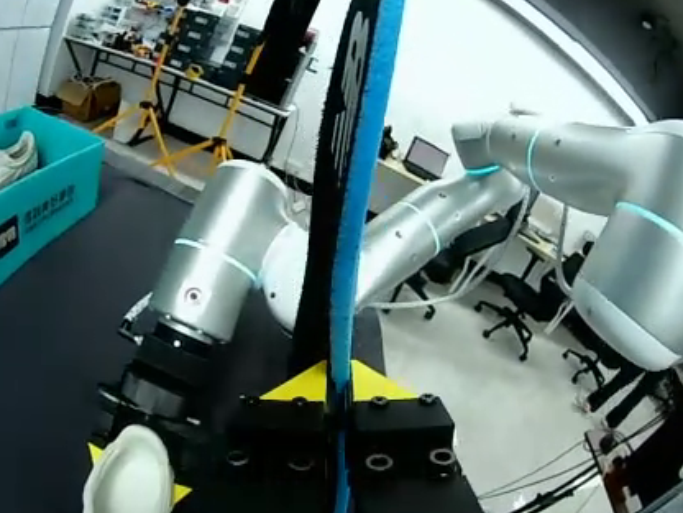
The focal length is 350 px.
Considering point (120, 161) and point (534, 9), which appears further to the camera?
point (534, 9)

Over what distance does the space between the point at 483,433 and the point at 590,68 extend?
3170mm

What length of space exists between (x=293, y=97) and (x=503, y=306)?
2795 mm

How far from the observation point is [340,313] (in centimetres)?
9.1

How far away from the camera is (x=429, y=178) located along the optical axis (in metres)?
2.79

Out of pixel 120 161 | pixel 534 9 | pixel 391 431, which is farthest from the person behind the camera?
pixel 534 9

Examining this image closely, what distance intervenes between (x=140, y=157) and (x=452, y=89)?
2690mm

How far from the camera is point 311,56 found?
245.0 centimetres

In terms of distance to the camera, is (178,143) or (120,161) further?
(178,143)

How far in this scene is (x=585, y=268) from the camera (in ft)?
0.71

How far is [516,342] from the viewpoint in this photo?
280.4cm

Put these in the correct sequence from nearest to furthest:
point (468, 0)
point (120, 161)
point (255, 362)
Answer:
1. point (255, 362)
2. point (120, 161)
3. point (468, 0)

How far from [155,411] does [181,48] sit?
2.78 m

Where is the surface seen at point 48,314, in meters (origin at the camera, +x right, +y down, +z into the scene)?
(-0.435, 0.097, 0.375)

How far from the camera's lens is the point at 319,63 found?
2585 mm

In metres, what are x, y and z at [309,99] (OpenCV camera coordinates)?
(-0.275, -1.332, 2.737)

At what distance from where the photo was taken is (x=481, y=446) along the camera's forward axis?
1.61 metres

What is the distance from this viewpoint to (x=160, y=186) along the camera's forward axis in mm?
801

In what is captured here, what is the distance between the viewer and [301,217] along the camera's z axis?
2718mm

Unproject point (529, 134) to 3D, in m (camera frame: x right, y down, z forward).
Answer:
(0.233, -0.147, 0.364)

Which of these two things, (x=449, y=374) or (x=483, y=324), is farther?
(x=483, y=324)

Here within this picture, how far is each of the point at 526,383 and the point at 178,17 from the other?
3881mm

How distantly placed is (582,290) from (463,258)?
213.2 centimetres
